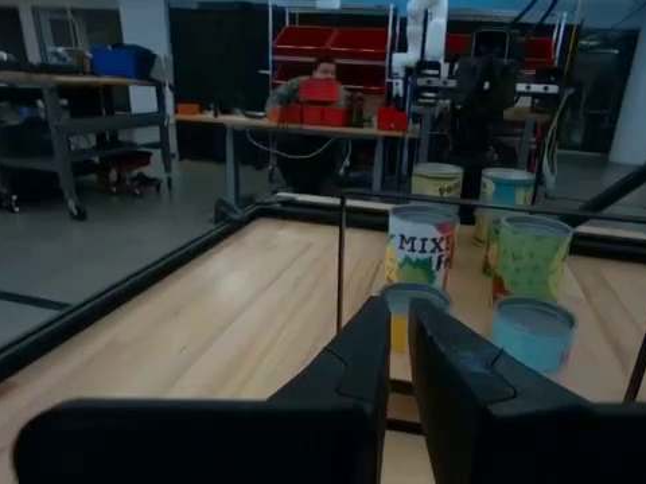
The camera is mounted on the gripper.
Of the point at (8, 90) and the point at (342, 365), which is a longer way from the camera?
=> the point at (8, 90)
What's the camera's distance to the point at (101, 242)? Measure in metres. No need to be exact.
=> about 3.1 m
what depth is the point at (211, 164) at
Measure in metres. No need to be exact.
=> about 5.4 m
Which sits in front relative to the camera, the point at (341, 143) or the point at (112, 365)?
=> the point at (112, 365)
